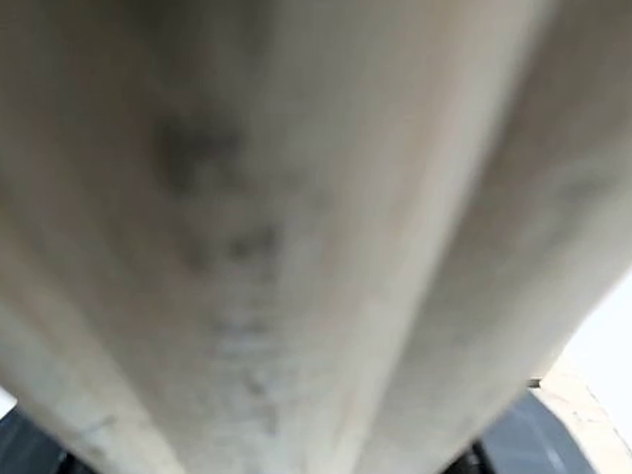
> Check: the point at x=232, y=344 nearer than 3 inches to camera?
Yes.
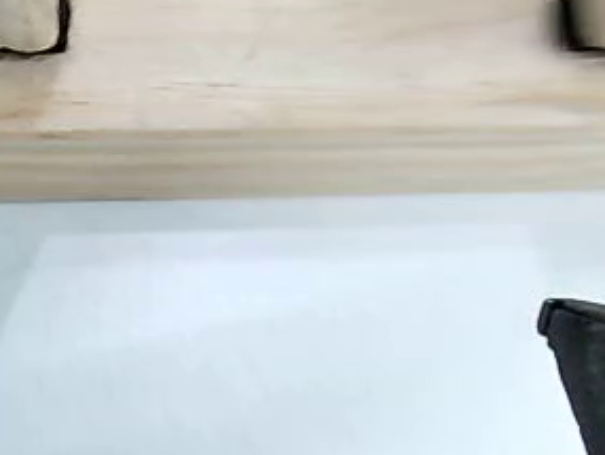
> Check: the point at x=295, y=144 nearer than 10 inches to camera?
Yes.
